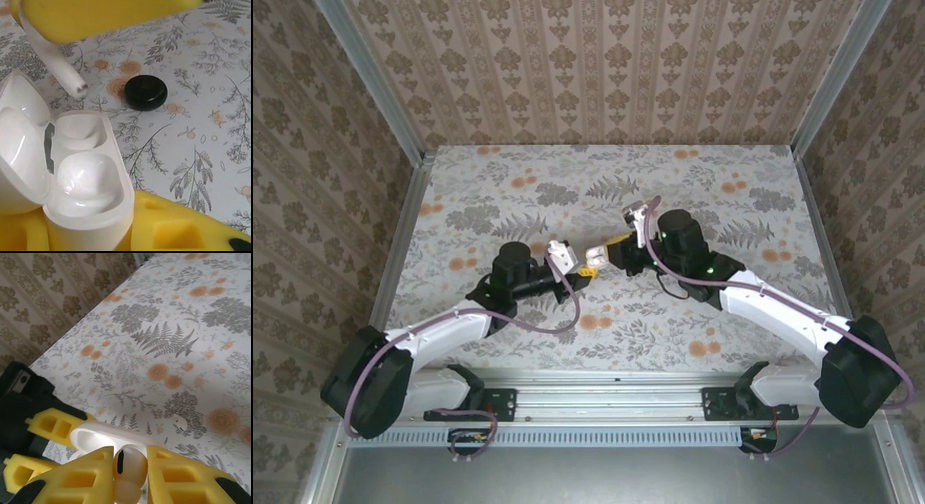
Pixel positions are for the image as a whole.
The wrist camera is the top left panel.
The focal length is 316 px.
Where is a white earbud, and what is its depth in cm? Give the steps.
Location: (60, 63)
Endpoints: (19, 12), (82, 96)
Apparent size = sqrt((82 - 19)**2 + (96 - 12)**2) = 105 px
True size ~ 2.9 cm
Distance from the camera = focal length * true size / apparent size = 316 * 2.9 / 105 = 8.7 cm
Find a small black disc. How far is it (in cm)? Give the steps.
Location: (146, 91)
Endpoints: (123, 93), (167, 93)
Apparent size = 167 - 123 = 44 px
True size ~ 4.8 cm
Distance from the camera = focal length * true size / apparent size = 316 * 4.8 / 44 = 34.5 cm
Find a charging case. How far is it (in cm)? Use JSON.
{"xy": [86, 195], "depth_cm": 7.3}
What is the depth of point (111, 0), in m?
0.07
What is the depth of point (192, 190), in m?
0.28
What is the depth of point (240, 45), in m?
0.43
